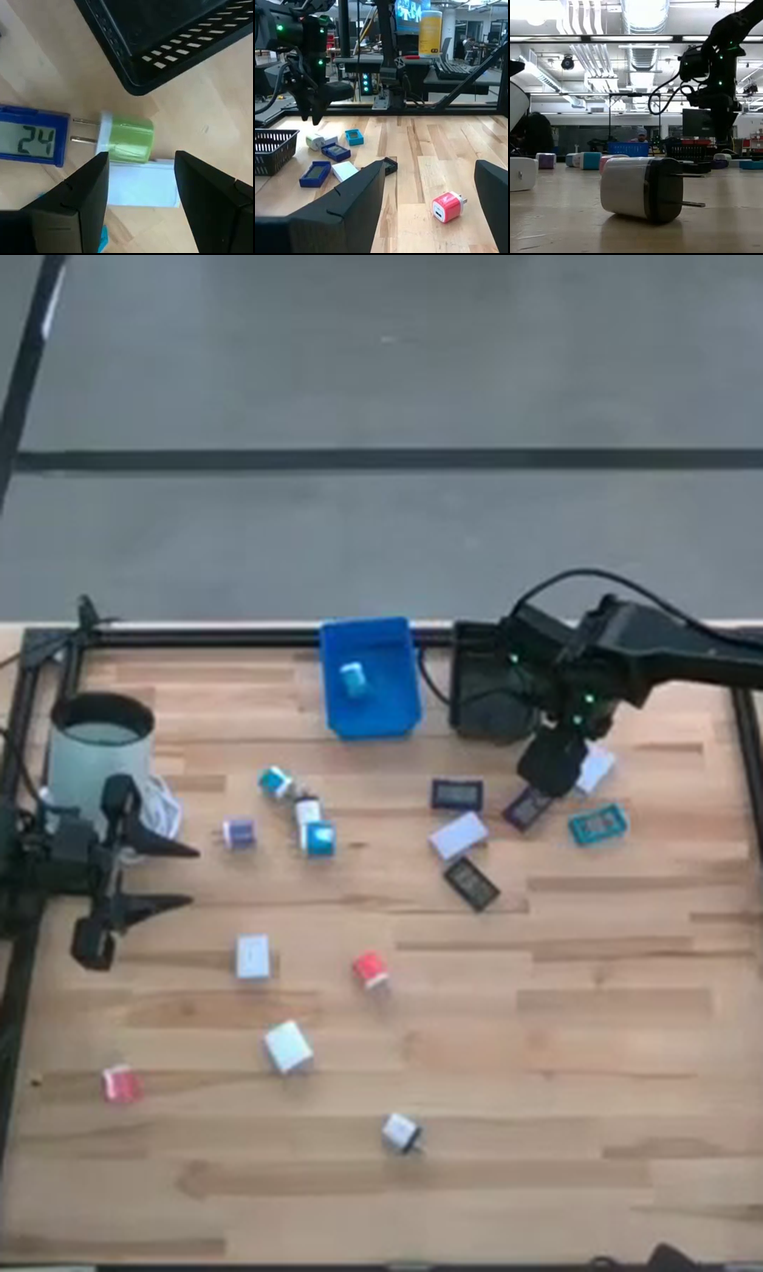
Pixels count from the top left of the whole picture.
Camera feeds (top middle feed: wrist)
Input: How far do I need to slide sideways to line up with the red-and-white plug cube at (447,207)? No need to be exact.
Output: 39 millimetres right
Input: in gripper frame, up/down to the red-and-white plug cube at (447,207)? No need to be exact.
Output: 148 millimetres down
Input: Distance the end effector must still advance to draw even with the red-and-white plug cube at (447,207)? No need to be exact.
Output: 155 millimetres
